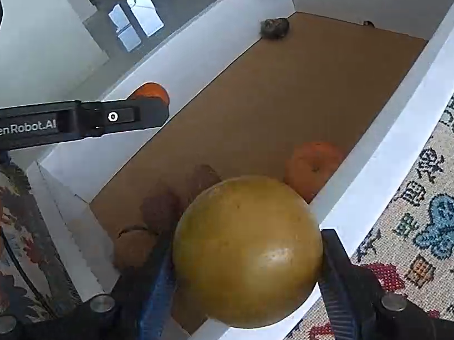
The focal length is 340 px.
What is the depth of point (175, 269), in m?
0.105
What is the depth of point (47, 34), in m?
1.670
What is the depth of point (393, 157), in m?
0.235
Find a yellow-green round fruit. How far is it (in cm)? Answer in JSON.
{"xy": [248, 250], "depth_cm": 9.6}
